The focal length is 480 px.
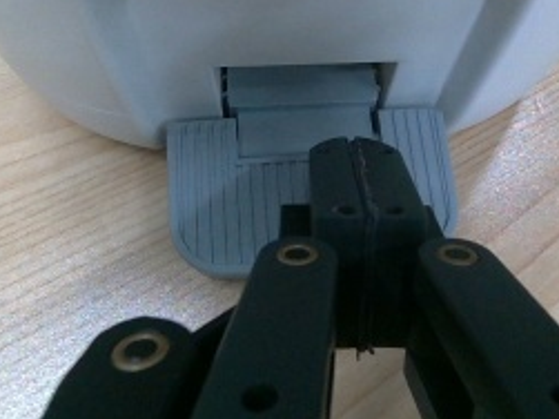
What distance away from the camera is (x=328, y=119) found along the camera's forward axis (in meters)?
0.119

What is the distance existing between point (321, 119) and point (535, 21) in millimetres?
52

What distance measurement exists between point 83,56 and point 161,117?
1.04 inches

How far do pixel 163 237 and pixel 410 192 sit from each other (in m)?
0.065

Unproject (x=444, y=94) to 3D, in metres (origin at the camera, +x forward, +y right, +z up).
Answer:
(0.115, 0.041, 0.028)

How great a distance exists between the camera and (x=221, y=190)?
0.115 metres

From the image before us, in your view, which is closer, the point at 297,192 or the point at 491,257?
the point at 491,257

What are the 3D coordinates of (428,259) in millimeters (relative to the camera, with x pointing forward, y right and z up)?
(74, 23, -8)

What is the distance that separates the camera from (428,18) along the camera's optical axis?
0.091m

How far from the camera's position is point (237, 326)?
6.3 cm

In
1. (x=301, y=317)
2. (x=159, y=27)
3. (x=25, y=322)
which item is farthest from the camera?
(x=25, y=322)

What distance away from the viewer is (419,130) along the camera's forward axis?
118 mm

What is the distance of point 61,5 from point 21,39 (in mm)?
18

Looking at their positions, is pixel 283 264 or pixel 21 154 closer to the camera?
pixel 283 264

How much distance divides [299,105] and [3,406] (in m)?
0.093

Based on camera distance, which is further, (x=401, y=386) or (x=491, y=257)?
(x=401, y=386)

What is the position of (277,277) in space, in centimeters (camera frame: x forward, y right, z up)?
(7.2, 0.0, -1.0)

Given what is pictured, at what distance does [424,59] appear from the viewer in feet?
0.336

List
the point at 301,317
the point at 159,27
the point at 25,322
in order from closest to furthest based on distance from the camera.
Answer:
the point at 301,317 → the point at 159,27 → the point at 25,322

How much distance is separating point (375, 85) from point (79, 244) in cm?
8.3

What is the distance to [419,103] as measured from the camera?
0.120m

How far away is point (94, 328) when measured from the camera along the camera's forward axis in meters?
0.114

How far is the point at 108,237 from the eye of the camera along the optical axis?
123 mm
